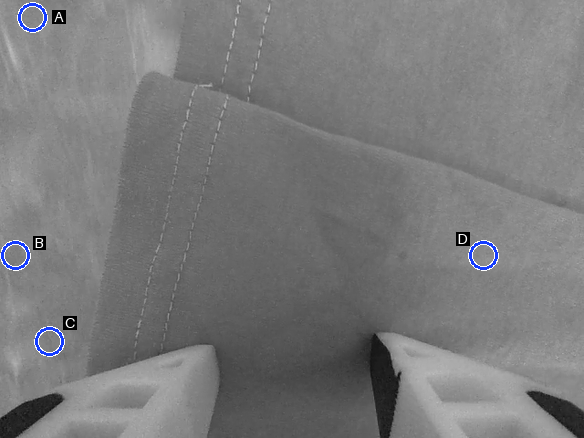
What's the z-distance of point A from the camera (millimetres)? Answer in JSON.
{"value_mm": 80}
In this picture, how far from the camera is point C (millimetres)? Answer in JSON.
{"value_mm": 91}
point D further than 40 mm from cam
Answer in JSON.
{"value": true}
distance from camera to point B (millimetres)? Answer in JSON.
{"value_mm": 88}
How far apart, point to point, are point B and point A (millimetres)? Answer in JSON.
{"value_mm": 55}
